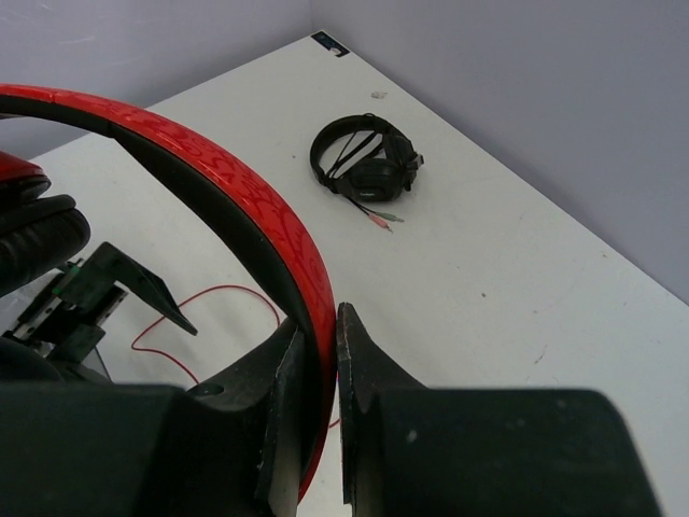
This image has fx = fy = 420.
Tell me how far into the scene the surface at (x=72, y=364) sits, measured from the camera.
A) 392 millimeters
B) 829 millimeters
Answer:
A
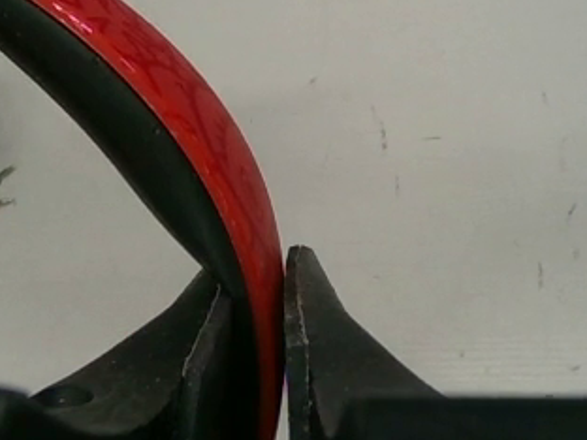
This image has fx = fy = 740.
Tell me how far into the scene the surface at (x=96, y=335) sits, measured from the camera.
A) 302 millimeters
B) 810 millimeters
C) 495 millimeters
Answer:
C
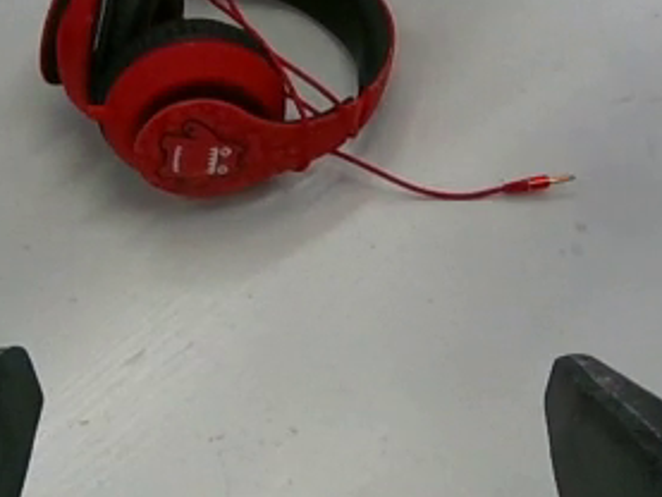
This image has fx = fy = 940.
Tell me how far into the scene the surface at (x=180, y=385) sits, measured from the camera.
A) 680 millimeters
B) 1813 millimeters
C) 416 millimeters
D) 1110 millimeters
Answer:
C
